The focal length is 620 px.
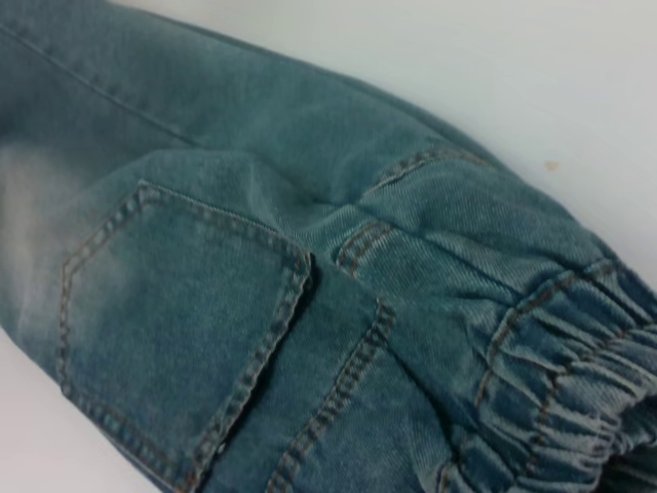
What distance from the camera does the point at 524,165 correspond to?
277 millimetres

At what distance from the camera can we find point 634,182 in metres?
0.255

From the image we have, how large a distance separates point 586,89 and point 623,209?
62 millimetres

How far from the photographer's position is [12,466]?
0.996ft

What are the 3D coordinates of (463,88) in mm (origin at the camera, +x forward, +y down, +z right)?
(305, -78, 63)

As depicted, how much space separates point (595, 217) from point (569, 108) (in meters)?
0.056

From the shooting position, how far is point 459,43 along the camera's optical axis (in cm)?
31.7

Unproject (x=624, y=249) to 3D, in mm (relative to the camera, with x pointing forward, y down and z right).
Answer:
(245, 1, 113)

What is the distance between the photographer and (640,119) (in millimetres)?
266

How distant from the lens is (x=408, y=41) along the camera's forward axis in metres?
0.330

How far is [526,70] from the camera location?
0.296 meters

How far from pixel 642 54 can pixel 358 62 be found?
0.137m

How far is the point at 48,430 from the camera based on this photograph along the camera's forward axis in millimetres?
305

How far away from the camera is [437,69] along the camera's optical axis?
1.035ft

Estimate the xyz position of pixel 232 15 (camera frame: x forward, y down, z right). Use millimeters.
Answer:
(390, -145, -64)

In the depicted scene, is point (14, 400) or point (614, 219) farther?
point (14, 400)

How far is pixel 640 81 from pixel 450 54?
0.090 m

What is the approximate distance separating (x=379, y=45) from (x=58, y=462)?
0.865 feet

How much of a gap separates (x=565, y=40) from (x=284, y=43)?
155 mm
